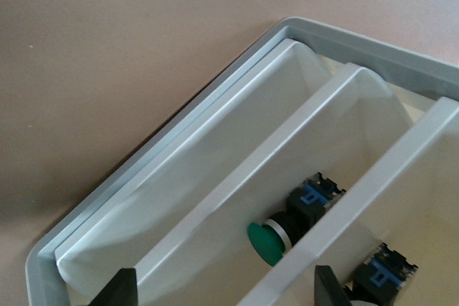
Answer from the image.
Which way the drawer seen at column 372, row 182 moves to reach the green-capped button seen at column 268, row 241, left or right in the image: left.
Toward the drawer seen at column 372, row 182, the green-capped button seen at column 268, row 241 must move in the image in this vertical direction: up.
